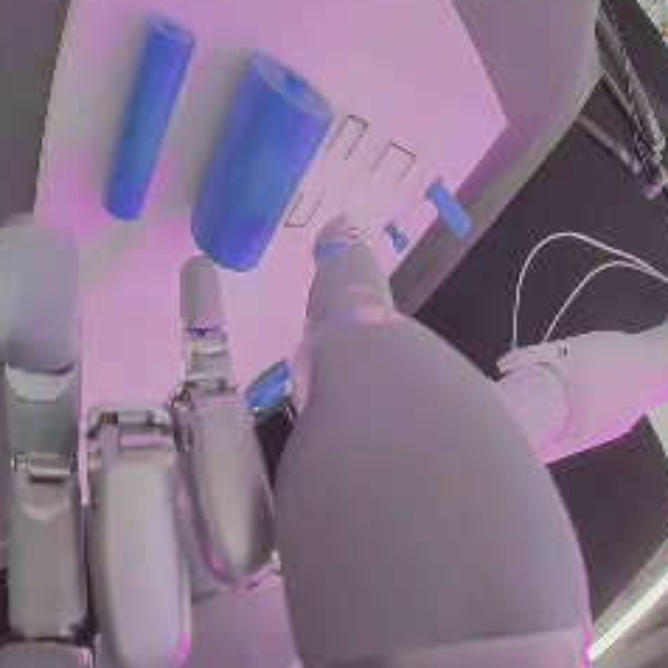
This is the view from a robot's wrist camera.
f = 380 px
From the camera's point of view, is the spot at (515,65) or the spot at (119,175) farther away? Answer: spot at (515,65)
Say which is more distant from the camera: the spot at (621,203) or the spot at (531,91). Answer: spot at (621,203)
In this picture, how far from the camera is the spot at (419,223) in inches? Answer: 14.5
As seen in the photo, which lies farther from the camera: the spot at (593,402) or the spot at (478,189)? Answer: spot at (478,189)
